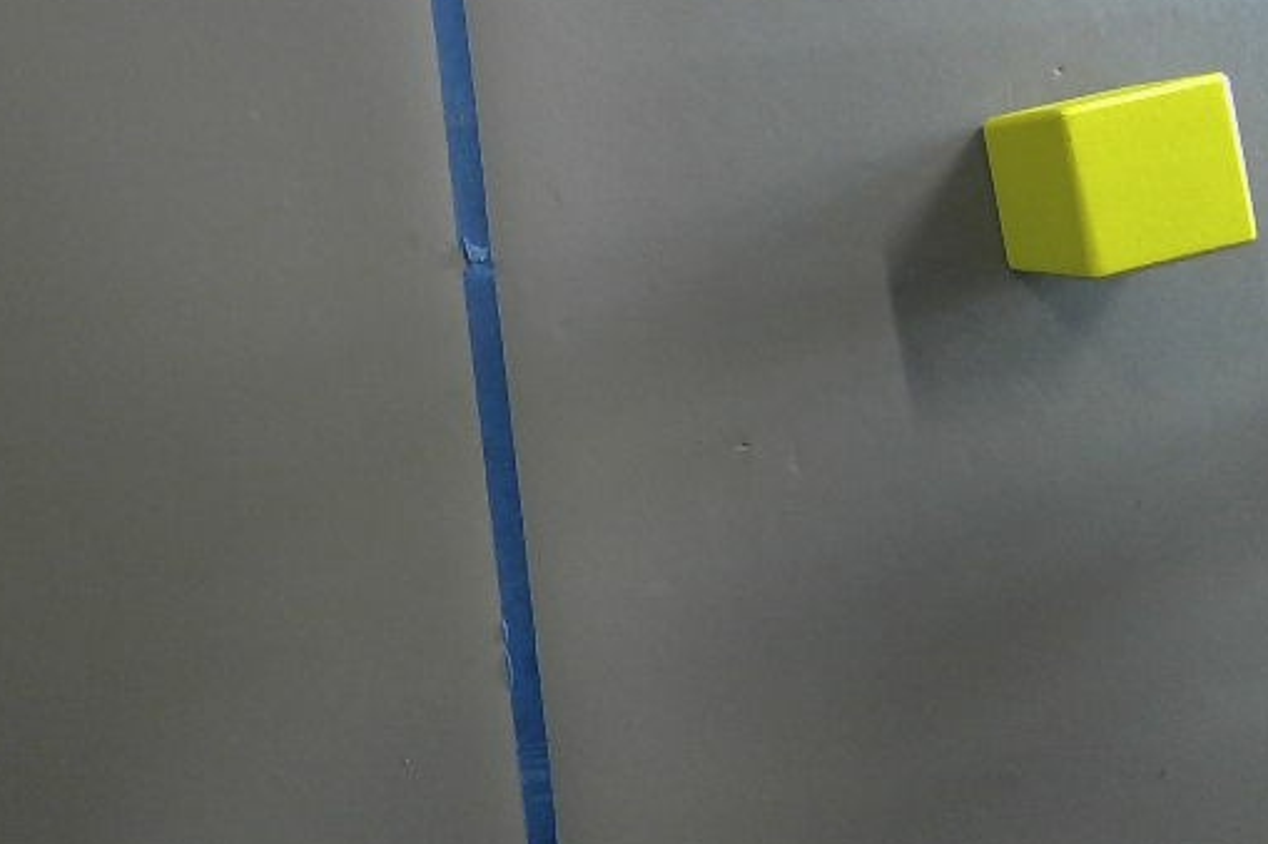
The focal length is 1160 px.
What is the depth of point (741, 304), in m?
0.363
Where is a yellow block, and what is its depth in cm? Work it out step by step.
Position in the image: (1124, 180)
Opposite edges: (1103, 94), (1136, 268)
Size in the image = sqrt((1136 - 1103)^2 + (268 - 94)^2) = 177 px
Real size: about 4.9 cm
Depth = focal length * real size / size in the image = 1160 * 4.9 / 177 = 32.1 cm
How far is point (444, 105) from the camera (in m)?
0.353
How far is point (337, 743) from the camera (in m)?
0.361
